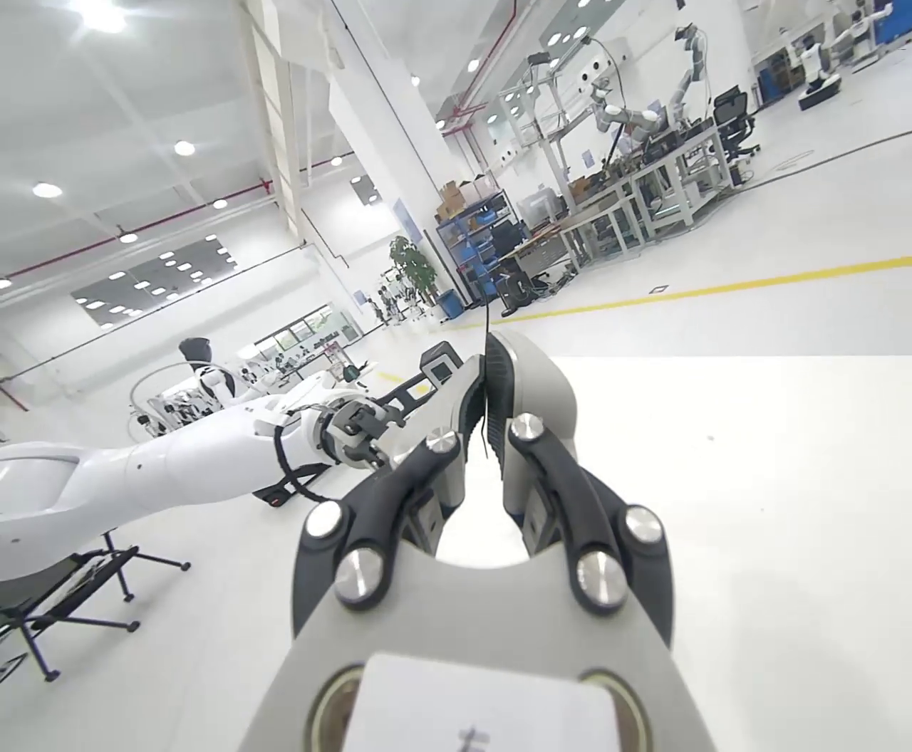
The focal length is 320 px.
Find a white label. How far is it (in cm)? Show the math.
Location: (413, 703)
Edges: (356, 702), (612, 702)
Apparent size = 612 - 356 = 256 px
True size ≈ 3.6 cm
Depth = focal length × true size / apparent size = 320 × 3.6 / 256 = 4.5 cm
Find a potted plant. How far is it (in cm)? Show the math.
Location: (407, 257)
Edges: (392, 241), (438, 293)
Apparent size = √((438 - 392)² + (293 - 241)²) = 69 px
True size ≈ 125.4 cm
Depth = focal length × true size / apparent size = 320 × 125.4 / 69 = 581.6 cm
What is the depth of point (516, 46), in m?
5.322
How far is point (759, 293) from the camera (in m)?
1.847
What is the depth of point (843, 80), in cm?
425.7
